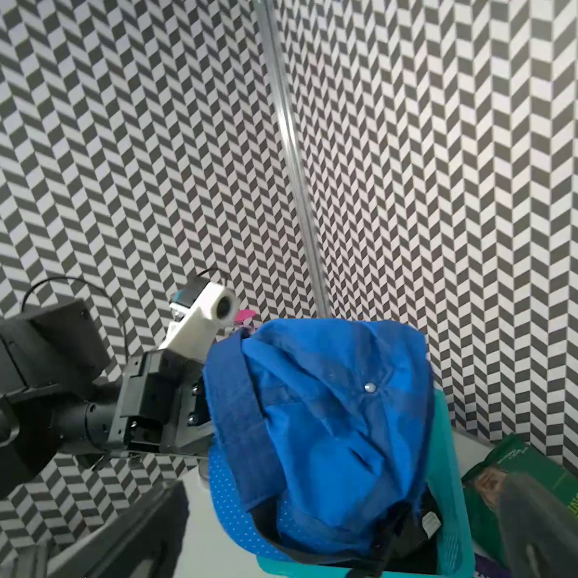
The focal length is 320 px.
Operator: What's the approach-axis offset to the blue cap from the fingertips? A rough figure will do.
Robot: approx. 12cm
